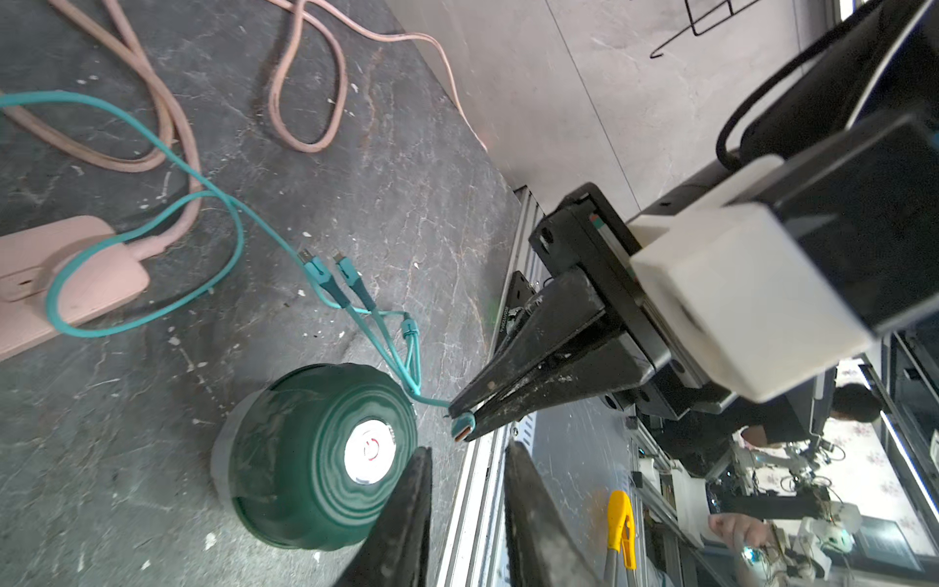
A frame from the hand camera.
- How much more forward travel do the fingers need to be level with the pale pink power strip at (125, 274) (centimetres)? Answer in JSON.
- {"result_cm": 9.5}
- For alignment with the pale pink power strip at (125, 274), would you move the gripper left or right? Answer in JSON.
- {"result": "left"}
